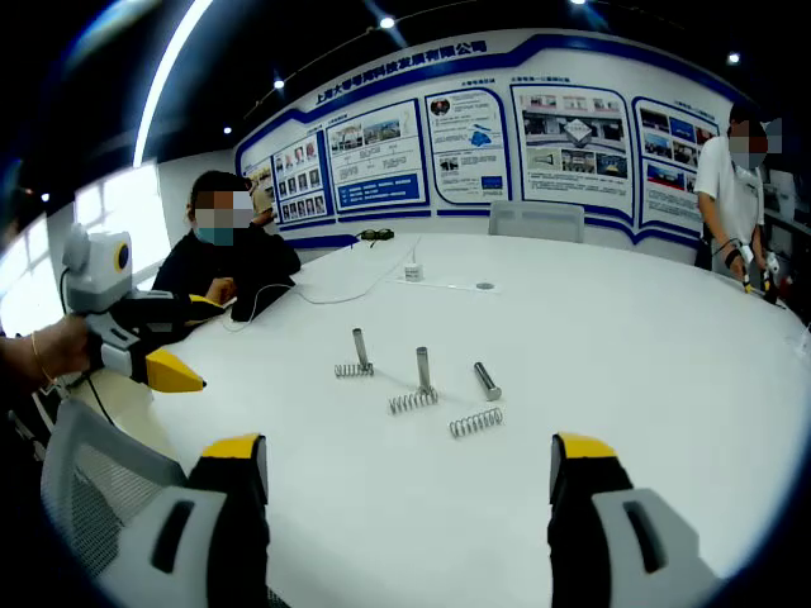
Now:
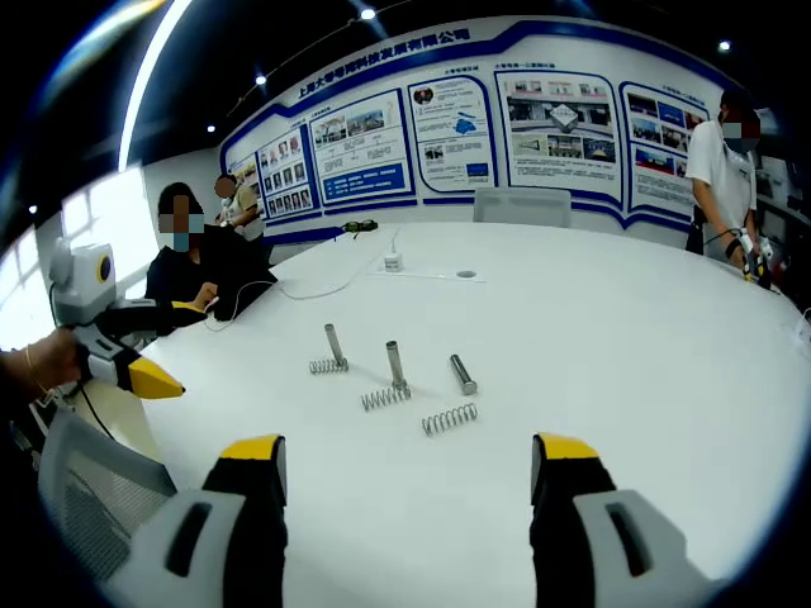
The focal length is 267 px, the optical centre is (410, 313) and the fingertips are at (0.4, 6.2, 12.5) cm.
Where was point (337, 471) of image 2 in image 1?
[364, 473]
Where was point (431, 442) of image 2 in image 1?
[457, 445]
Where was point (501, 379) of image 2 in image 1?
[523, 384]
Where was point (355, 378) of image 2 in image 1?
[380, 382]
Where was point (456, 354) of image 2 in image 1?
[480, 362]
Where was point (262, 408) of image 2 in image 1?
[281, 411]
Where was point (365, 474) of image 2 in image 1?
[393, 475]
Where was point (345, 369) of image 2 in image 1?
[370, 373]
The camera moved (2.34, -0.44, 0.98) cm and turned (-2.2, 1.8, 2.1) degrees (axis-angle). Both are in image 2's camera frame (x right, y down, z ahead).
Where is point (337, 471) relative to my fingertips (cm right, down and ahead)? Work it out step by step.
Match in image 1: (364, 473)
Lens distortion: too large to triangulate
Depth ~ 19.9 cm
Right of the camera ~ -6.4 cm
Down from the camera ~ 14.0 cm
Offset = (right, down, depth) - fingertips = (-6.4, 14.0, 19.9) - (0.4, 6.2, 12.5) = (-6.8, 7.8, 7.4) cm
Between the fingers? no
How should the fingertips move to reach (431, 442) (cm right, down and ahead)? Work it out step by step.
Match in image 1: (457, 445)
Lens distortion: too large to triangulate
Depth ~ 22.0 cm
Right of the camera ~ 1.9 cm
Down from the camera ~ 11.7 cm
Offset = (right, down, depth) - fingertips = (1.9, 11.7, 22.0) - (0.4, 6.2, 12.5) = (1.5, 5.5, 9.5) cm
Between the fingers? no
